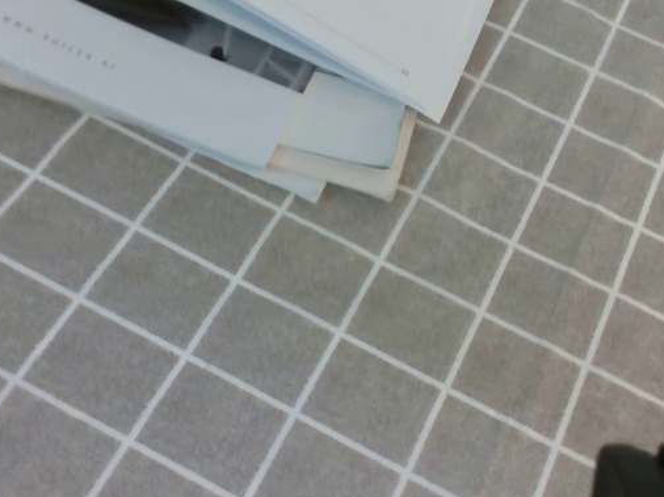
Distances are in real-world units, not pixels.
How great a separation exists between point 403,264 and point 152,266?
0.106 meters

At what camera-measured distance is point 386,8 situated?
0.389m

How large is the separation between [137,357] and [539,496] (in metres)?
0.166

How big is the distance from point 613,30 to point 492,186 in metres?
0.130

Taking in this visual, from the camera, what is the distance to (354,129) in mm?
364

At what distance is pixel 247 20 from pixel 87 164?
9.8 centimetres

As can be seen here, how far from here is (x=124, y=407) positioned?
300 mm

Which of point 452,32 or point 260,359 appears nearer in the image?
point 260,359

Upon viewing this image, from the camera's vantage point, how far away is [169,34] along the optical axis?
376 mm

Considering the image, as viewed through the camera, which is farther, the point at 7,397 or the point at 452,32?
the point at 452,32

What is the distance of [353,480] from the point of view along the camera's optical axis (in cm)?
29.9

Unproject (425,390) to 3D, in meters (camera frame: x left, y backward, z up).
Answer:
(-0.038, -0.320, -0.058)

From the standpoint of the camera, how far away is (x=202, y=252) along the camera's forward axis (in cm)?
33.6

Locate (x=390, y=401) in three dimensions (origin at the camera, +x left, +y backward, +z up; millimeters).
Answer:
(-23, -315, -61)

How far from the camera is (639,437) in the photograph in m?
0.324

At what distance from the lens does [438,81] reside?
381mm

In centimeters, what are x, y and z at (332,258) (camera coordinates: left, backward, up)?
(0.0, -34.3, -0.5)

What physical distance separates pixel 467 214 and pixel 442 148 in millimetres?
37

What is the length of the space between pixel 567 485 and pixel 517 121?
6.96 inches

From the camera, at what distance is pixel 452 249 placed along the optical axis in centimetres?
35.3
